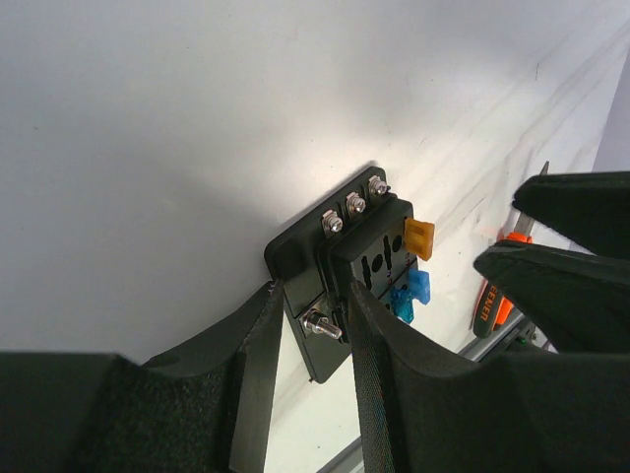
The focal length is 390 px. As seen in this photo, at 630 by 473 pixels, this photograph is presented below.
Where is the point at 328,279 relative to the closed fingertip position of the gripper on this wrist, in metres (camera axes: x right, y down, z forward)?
(0.012, -0.001, 0.008)

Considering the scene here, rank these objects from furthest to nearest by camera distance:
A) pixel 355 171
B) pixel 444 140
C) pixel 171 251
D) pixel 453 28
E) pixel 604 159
pixel 604 159 → pixel 444 140 → pixel 453 28 → pixel 355 171 → pixel 171 251

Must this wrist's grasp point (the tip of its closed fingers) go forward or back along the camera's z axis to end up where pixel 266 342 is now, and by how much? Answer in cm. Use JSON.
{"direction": "back", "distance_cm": 5.2}

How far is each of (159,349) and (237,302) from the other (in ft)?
0.098

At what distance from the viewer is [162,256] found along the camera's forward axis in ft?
0.367

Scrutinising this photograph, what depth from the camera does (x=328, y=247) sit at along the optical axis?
0.149 m

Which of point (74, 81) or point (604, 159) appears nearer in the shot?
point (74, 81)

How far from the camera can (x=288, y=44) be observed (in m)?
0.122

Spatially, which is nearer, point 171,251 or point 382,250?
point 171,251

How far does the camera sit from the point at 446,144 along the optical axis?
0.216 m

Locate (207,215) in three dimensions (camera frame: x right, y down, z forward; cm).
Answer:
(-3.3, -0.7, 11.8)

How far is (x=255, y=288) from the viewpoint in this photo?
141 mm

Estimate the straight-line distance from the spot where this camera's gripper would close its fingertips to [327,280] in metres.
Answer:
0.014

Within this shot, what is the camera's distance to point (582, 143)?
46.6 centimetres

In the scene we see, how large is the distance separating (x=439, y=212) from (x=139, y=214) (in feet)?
0.593

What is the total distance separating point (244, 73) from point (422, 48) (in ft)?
0.328

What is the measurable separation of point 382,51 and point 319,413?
0.573 feet

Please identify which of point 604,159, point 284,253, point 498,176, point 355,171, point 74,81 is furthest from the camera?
point 604,159

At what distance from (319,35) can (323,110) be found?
25 millimetres

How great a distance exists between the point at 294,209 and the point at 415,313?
0.475ft

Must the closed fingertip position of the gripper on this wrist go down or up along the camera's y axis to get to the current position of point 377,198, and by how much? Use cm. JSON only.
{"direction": "up", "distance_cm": 3.5}

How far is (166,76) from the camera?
0.322ft

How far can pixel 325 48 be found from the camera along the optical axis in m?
0.133

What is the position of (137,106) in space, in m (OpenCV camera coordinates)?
(-0.044, -0.033, 0.095)

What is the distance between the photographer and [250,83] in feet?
0.380

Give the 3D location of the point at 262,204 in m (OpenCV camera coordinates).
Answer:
(-0.018, -0.012, 0.133)

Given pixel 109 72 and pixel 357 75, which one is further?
pixel 357 75
